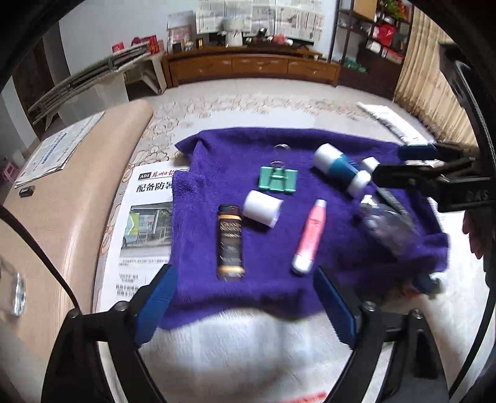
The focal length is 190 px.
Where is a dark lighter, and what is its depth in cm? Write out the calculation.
Location: (230, 242)
Edges: (217, 242), (241, 241)
Size in pixels = sqrt((241 - 217)^2 + (242 - 241)^2) = 24 px
Physical size ≈ 2.2 cm
Distance = focal length * physical size / size in pixels = 190 * 2.2 / 24 = 17.4 cm
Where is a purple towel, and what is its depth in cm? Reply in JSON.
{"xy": [235, 149], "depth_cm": 25.0}
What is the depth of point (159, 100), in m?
1.363
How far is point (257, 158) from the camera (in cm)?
25.0
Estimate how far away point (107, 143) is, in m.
0.234
